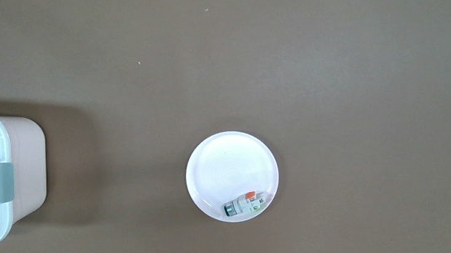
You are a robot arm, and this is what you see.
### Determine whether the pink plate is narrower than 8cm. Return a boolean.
false

